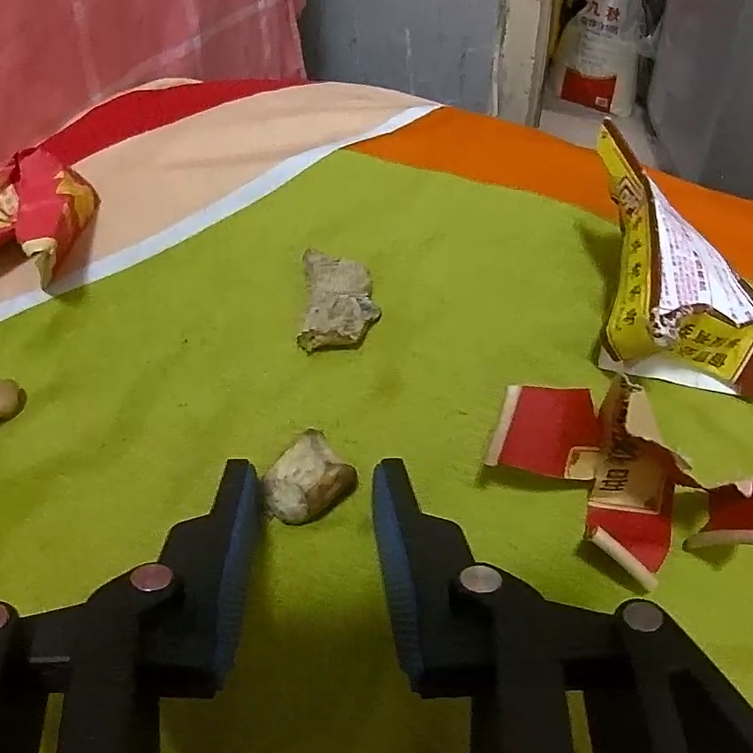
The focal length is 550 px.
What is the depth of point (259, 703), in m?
0.088
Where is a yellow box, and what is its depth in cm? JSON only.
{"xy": [684, 312], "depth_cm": 10.6}
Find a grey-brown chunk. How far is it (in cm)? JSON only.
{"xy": [337, 300], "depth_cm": 15.4}
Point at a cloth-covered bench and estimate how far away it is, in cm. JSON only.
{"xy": [154, 418], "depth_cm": 13.2}
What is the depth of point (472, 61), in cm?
52.5
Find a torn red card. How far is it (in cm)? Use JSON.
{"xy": [631, 480], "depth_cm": 10.7}
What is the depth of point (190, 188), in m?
0.190
